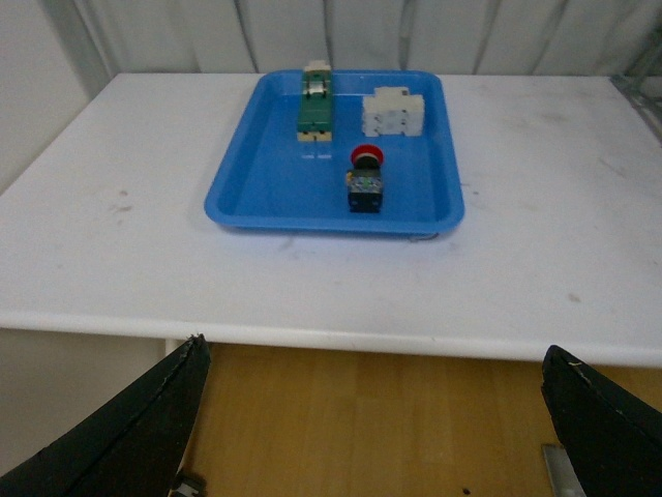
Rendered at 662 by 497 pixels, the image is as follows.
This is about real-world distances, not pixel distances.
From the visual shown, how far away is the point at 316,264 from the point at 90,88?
52.0 centimetres

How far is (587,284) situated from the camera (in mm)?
380

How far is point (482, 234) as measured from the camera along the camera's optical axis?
1.408 feet

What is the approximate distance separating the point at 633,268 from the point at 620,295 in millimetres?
40

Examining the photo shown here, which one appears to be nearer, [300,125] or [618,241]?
[618,241]

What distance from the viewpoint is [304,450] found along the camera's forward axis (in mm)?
1000

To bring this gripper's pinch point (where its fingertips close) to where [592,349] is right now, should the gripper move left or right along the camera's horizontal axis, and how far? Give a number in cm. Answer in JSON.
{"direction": "right", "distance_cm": 20.8}

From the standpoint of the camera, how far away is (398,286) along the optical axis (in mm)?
391

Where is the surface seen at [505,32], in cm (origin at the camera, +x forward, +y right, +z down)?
(58.7, 25.1, -31.8)

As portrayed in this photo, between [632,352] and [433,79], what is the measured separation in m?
0.420

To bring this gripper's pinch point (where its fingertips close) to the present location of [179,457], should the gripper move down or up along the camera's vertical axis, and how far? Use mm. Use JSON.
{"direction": "down", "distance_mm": 22}

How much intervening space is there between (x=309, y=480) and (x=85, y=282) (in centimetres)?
76.4

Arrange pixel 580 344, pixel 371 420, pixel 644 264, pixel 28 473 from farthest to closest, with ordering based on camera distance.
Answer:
pixel 371 420 > pixel 644 264 > pixel 580 344 > pixel 28 473

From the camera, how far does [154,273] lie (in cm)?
41.7

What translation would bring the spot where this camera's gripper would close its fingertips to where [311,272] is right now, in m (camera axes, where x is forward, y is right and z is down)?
(0.306, -0.027, -0.003)

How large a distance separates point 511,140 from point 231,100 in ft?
1.343

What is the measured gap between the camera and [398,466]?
963mm

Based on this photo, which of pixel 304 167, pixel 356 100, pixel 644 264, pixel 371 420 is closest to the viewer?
pixel 644 264

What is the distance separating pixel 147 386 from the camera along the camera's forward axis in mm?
79

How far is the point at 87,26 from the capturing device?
2.105 feet

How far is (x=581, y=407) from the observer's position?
0.084 m

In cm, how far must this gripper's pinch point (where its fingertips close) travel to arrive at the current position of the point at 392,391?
104.1

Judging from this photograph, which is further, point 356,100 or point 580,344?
point 356,100

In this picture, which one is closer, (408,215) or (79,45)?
(408,215)

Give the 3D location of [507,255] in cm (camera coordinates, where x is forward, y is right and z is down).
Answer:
(40.9, 17.5, 0.1)

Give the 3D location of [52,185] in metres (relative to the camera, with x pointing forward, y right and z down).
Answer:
(0.521, -0.355, -0.087)

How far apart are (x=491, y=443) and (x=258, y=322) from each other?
0.860 meters
